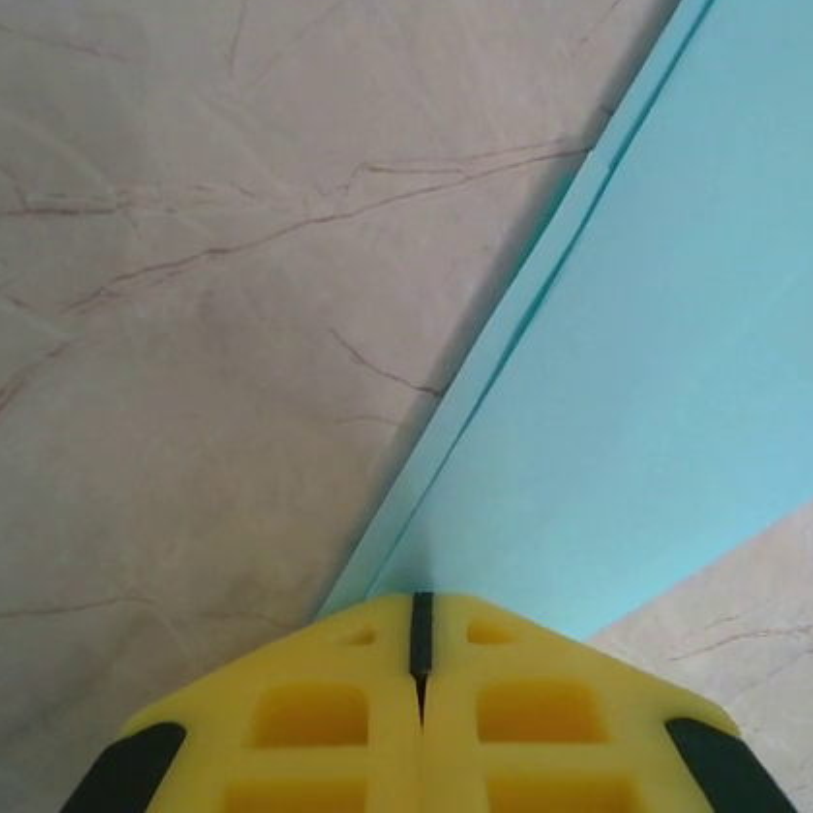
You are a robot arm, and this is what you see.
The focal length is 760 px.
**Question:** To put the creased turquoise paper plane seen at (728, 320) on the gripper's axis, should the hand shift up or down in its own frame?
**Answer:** You'd move up.

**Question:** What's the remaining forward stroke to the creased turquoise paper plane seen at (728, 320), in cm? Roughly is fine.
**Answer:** Approximately 3 centimeters.

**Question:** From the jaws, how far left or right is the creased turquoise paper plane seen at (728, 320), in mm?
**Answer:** Looks like 44 millimeters to the right.

